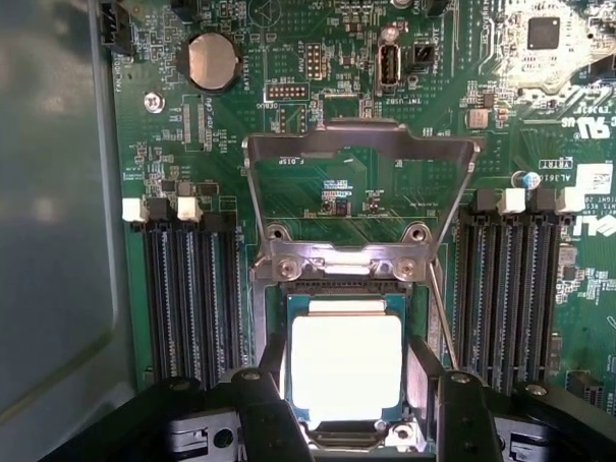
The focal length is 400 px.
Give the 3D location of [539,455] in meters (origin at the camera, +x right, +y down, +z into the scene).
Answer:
(0.054, 0.052, 0.092)

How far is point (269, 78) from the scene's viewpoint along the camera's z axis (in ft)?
0.497

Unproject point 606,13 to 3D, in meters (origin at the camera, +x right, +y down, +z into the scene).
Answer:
(0.107, -0.078, 0.141)

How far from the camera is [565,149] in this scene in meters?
0.149

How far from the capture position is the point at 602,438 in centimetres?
7.9

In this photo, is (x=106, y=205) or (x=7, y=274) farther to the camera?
(x=106, y=205)

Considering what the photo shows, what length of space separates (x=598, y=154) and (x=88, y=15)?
195mm

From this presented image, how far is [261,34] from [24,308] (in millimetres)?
121

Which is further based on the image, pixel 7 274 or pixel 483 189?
pixel 483 189

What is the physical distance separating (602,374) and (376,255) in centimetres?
10.7

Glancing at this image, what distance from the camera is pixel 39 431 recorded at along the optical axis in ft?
0.395

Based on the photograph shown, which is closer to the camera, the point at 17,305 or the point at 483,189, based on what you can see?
the point at 17,305

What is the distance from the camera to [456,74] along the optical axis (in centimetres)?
14.7

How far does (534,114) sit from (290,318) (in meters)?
0.118

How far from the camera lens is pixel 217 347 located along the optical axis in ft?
0.547

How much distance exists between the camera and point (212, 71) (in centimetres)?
14.8

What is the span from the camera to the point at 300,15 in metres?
0.148
